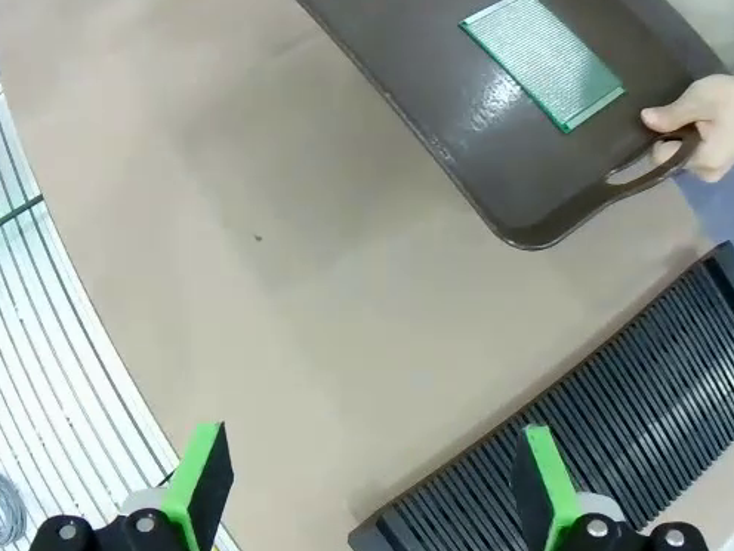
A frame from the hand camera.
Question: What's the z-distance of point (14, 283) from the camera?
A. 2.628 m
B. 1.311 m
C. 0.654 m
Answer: C

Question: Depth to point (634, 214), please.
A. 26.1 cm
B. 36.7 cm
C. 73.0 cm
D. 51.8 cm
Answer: D

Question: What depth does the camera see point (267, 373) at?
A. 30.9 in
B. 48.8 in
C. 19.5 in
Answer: C

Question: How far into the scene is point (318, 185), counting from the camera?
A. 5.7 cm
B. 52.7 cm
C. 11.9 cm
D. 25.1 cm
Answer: B

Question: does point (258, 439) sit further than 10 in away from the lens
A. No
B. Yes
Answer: B

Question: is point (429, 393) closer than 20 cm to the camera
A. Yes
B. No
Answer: B

